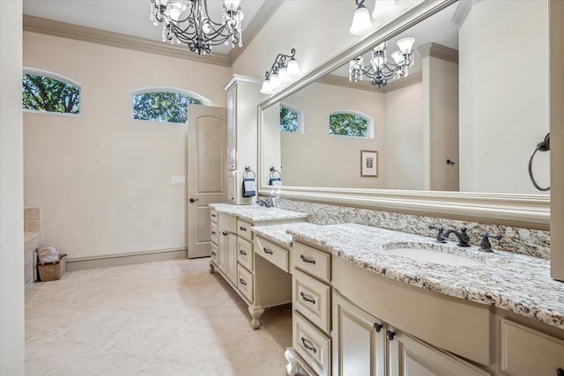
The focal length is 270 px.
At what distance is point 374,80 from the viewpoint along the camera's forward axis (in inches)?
70.7

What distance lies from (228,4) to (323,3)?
78cm

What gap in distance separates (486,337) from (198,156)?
4.01m

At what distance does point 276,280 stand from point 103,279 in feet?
7.80

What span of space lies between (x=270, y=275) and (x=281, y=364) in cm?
65

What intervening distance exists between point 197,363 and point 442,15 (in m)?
2.43

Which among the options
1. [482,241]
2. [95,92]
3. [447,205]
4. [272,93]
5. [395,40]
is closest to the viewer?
[482,241]

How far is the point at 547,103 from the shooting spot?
3.21 feet

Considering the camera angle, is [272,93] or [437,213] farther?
[272,93]

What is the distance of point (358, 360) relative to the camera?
1101mm

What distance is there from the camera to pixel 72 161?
359 cm

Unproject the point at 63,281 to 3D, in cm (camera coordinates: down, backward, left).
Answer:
(111, -326, 260)

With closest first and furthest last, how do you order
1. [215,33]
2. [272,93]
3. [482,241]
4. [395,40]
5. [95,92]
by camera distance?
[482,241] → [395,40] → [215,33] → [272,93] → [95,92]

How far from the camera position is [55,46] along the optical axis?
11.5ft

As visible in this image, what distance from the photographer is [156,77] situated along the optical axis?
159 inches

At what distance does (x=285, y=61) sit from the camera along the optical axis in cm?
282

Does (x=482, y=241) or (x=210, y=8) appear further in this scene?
(x=210, y=8)

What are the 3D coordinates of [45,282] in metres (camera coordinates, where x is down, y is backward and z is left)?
(1.11, -3.23, 2.79)

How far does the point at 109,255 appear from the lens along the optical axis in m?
3.80

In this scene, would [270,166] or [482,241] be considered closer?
[482,241]

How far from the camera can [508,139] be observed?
1.10 metres

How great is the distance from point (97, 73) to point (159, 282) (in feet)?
9.51

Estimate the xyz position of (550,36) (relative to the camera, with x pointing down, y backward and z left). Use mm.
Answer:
(-416, -751, -736)
